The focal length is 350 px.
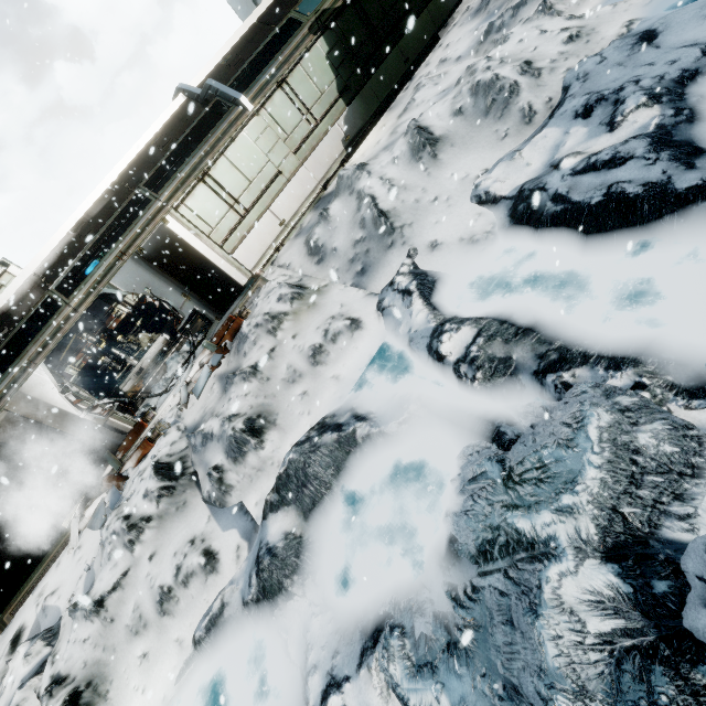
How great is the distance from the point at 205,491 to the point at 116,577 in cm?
207

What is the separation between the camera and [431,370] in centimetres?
552

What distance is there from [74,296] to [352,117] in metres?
9.71

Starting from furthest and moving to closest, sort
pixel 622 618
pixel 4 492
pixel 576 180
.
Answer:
pixel 4 492, pixel 576 180, pixel 622 618

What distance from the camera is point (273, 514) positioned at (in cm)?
566

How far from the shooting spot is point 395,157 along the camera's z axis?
8719mm

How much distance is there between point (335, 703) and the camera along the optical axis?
11.7 ft

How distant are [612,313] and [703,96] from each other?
355cm

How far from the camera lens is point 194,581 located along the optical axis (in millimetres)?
5848

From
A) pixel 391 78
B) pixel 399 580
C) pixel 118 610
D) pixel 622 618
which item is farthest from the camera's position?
pixel 391 78

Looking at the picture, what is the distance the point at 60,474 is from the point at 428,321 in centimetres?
1022

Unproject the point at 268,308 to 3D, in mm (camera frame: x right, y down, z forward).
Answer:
(-1980, -1048, 8281)

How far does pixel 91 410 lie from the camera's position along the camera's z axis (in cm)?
900

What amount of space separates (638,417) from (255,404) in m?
6.03

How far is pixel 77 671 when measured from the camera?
5801 mm

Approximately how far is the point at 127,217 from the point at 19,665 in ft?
44.3

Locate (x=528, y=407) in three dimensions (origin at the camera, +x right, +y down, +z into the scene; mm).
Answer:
(2042, 634, 4098)

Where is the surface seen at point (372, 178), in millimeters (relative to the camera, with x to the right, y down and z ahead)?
(481, -4357, 8797)

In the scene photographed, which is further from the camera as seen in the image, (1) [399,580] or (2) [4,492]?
(2) [4,492]

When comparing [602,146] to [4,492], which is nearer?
[602,146]

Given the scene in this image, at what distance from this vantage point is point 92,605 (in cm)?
614

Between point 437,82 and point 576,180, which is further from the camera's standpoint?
point 437,82

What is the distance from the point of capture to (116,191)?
10.6 metres
